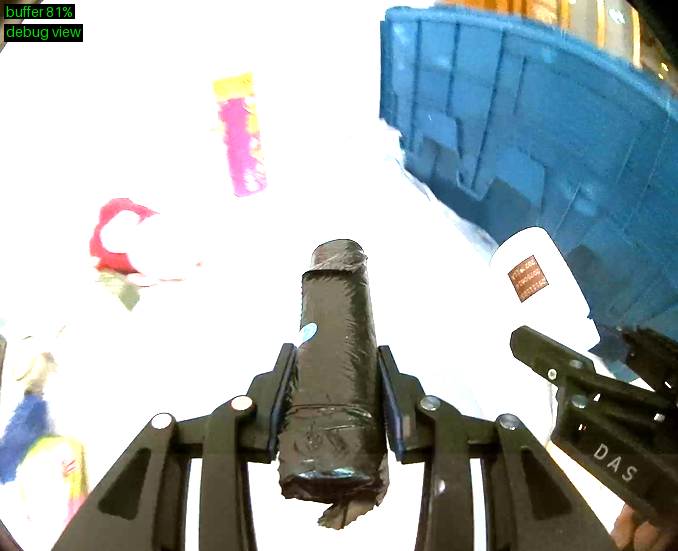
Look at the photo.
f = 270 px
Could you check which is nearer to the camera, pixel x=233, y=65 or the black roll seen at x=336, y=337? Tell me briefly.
The black roll seen at x=336, y=337, by the look of it.
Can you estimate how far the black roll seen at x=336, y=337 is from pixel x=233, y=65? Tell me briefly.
I get 0.496 metres.
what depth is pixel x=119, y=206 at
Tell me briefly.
Roughly 0.258 metres from the viewpoint.
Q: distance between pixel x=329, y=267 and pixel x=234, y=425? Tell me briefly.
Looks like 0.101 metres.
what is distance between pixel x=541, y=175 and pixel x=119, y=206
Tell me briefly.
~0.487 metres
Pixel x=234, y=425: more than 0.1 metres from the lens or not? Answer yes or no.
no
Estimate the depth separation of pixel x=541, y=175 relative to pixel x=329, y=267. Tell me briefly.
Approximately 0.047 metres.
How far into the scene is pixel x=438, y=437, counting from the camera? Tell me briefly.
Its depth is about 0.060 metres.
